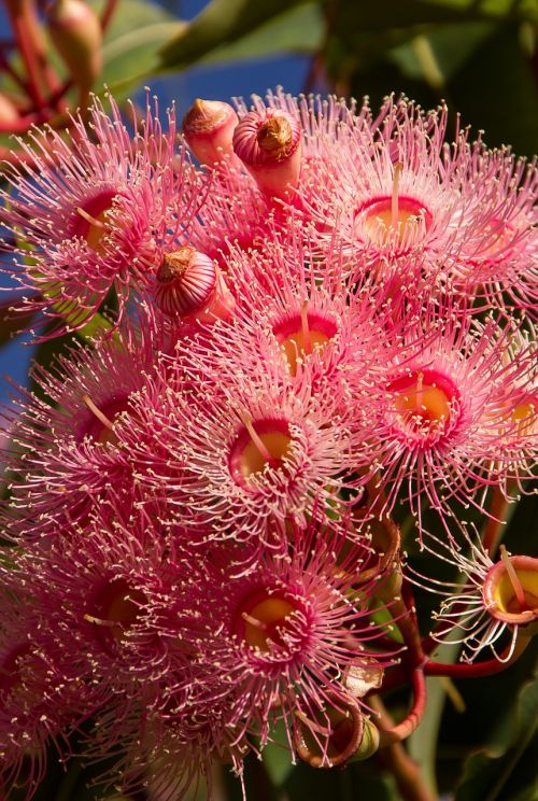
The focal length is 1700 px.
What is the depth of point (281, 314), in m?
0.29
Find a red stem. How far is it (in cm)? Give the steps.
Pixel: (478, 665)
Opposite edges: (426, 675), (526, 646)
Span in the image = √((526 − 426)² + (675 − 646)²) = 104 px
Real span ≈ 1.7 cm
Depth = focal length × real span / span in the image = 1700 × 1.7 / 104 = 27.8 cm
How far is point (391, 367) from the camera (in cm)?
27.8
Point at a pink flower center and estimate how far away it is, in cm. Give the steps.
Pixel: (393, 222)
Opposite edges: (355, 224), (430, 221)
Span in the image = √((430 − 355)² + (224 − 221)²) = 75 px
Real span ≈ 1.3 cm
Depth = focal length × real span / span in the image = 1700 × 1.3 / 75 = 29.5 cm
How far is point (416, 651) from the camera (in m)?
0.28
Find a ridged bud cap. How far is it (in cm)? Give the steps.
Pixel: (270, 149)
Opposite edges: (258, 111), (284, 195)
Span in the image = √((284 − 258)² + (195 − 111)²) = 88 px
Real span ≈ 1.5 cm
Depth = focal length × real span / span in the image = 1700 × 1.5 / 88 = 29.0 cm
